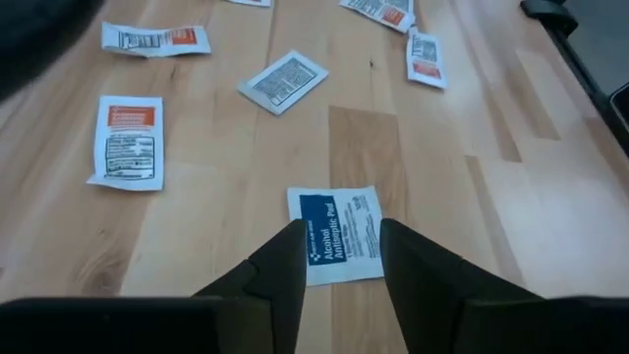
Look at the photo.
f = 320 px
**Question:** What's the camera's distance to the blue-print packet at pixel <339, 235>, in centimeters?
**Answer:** 15.8 cm

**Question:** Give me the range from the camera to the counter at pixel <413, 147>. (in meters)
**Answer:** 0.199 m

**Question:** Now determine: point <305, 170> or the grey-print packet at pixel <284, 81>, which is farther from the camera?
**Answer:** The grey-print packet at pixel <284, 81>

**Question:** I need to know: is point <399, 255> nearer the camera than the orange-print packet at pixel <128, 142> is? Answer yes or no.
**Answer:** Yes

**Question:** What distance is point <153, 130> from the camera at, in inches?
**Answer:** 6.6 in

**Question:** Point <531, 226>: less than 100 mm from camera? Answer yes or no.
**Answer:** No

